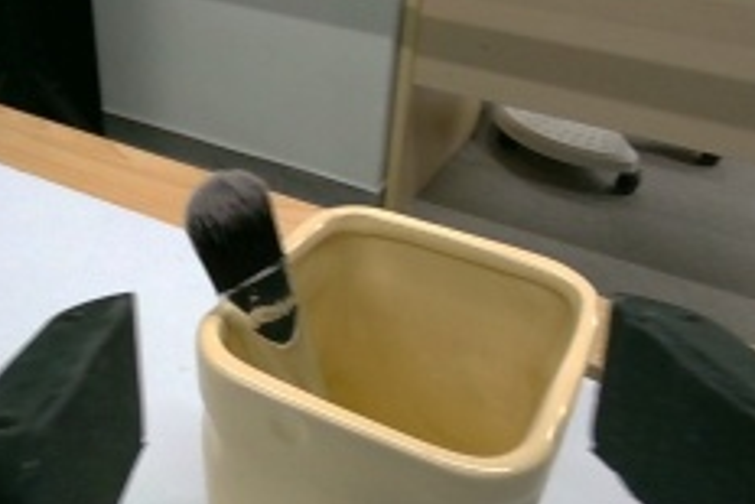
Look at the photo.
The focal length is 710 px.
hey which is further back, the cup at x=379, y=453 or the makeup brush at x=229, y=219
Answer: makeup brush
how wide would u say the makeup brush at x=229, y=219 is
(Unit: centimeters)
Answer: 1.8
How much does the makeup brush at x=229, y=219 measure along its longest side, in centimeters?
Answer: 4.1
